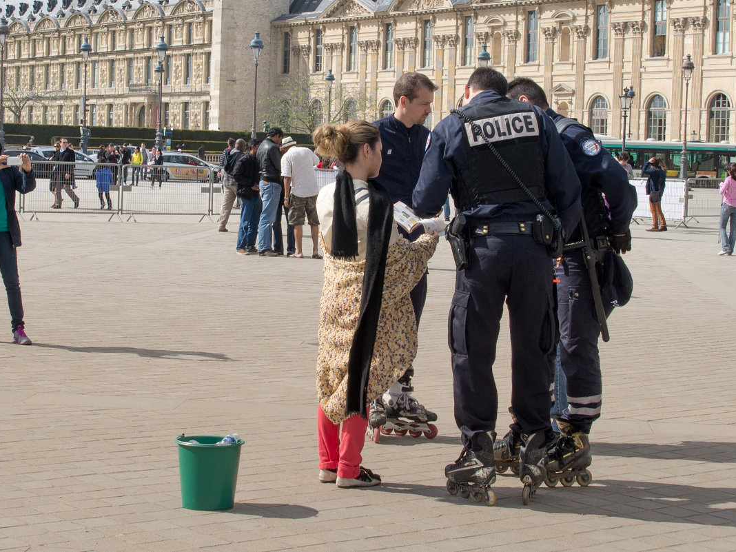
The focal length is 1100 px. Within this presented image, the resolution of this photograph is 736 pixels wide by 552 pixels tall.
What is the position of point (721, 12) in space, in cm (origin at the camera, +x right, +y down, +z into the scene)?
(1922, -1434, 5979)

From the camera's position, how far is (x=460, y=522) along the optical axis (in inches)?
173

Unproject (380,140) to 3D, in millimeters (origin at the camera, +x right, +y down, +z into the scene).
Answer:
(59, -627, 5117)

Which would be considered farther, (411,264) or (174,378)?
(174,378)

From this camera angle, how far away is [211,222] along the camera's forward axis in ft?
80.1

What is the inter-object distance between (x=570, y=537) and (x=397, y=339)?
1.17 meters

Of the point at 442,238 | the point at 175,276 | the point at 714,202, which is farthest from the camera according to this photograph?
the point at 714,202

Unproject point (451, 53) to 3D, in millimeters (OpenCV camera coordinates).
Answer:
(5552, -14758, 73093)

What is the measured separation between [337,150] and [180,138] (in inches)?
2779

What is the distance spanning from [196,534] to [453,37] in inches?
2798

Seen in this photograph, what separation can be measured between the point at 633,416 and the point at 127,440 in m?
2.94

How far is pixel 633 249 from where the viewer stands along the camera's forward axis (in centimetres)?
1966

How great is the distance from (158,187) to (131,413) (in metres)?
19.8

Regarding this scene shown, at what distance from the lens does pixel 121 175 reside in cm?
2546

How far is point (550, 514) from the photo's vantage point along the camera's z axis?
4.55 m

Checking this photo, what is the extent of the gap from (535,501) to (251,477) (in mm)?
1266

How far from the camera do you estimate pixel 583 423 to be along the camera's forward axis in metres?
5.20

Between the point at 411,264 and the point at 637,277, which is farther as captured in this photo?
the point at 637,277

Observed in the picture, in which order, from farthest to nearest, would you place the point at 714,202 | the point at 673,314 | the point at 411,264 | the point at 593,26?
1. the point at 593,26
2. the point at 714,202
3. the point at 673,314
4. the point at 411,264

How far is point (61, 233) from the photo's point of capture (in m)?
20.1

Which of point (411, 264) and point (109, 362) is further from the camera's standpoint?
point (109, 362)

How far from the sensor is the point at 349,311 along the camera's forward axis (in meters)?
4.82

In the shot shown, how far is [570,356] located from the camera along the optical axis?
5194 mm
